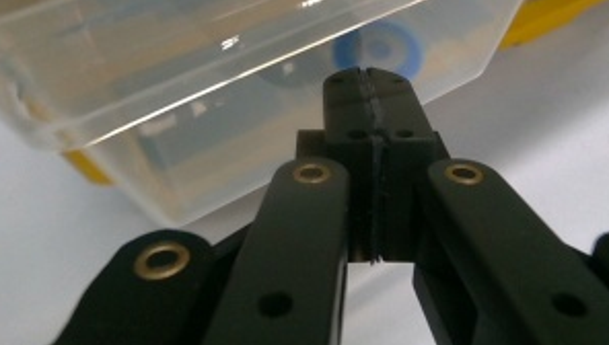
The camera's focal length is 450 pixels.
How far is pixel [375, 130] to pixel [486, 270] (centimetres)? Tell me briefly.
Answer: Around 4.3 cm, point to point.
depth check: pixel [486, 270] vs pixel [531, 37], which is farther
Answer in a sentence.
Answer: That's pixel [531, 37].
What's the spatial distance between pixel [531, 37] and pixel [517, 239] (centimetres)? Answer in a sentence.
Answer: I'd say 28.9 cm.
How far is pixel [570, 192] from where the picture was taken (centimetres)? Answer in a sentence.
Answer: I'd say 25.4 cm.
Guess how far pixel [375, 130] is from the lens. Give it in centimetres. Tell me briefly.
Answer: About 9.6 cm.
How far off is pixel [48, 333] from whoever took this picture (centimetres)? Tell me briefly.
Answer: Depth: 23.0 cm.
